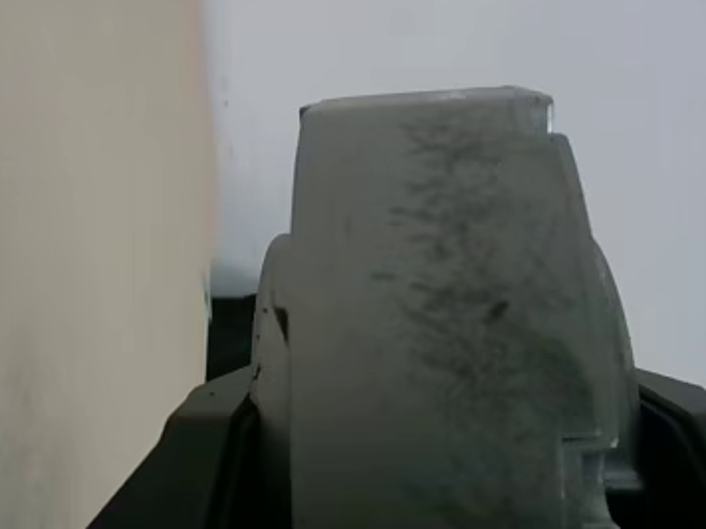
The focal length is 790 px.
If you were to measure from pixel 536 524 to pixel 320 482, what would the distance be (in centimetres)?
1.9

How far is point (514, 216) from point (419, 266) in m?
0.01

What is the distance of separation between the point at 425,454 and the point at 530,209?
0.03 m

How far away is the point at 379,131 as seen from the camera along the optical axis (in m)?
0.09

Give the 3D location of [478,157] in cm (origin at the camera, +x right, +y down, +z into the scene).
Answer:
(1.3, -1.1, 8.3)

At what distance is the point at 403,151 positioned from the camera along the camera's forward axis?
0.08 meters

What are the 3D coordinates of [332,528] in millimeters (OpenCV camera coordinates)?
(-2, 22, 65)

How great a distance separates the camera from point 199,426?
0.244 ft

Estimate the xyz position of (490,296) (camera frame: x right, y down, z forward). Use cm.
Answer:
(1.3, 0.3, 7.1)

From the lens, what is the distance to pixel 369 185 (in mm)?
82

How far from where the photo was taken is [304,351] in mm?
71

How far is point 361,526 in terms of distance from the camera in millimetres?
65

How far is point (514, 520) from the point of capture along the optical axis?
0.06 metres

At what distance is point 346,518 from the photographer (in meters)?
0.07

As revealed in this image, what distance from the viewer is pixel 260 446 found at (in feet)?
0.25
